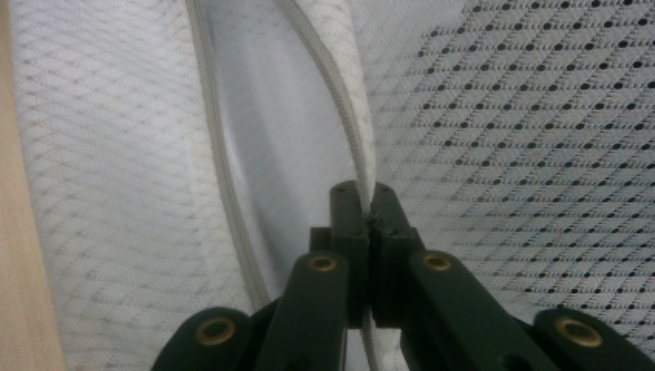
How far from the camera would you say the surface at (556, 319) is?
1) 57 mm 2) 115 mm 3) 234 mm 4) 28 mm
1
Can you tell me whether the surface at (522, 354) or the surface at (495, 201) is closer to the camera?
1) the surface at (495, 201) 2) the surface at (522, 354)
2
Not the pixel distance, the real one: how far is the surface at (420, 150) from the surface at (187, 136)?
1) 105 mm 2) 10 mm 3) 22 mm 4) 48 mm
1
